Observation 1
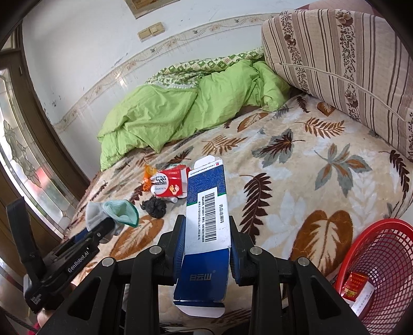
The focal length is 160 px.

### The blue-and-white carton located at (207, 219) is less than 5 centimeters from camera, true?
no

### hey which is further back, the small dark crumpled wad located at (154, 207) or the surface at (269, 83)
the surface at (269, 83)

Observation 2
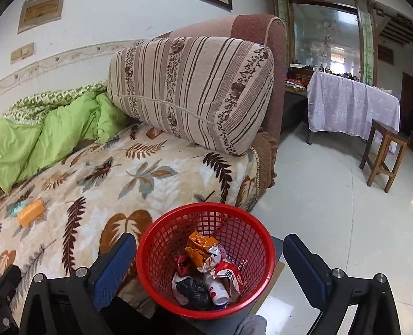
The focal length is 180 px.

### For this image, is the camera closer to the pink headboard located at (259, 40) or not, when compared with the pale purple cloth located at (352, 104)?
yes

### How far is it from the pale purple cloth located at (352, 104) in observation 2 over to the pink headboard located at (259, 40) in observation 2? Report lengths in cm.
130 centimeters

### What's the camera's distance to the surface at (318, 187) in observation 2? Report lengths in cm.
102 centimeters

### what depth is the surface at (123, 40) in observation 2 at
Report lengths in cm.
95 centimeters

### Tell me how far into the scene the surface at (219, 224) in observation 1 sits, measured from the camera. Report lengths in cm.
10 centimeters

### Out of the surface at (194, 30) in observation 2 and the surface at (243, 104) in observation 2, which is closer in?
the surface at (243, 104) in observation 2

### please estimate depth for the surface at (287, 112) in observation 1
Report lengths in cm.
55 centimeters

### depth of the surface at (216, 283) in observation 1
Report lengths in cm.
7 centimeters

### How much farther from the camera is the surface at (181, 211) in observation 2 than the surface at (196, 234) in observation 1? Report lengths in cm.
22 centimeters

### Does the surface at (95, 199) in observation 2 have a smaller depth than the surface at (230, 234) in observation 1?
no

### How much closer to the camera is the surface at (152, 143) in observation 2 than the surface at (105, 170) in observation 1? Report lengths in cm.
18 centimeters

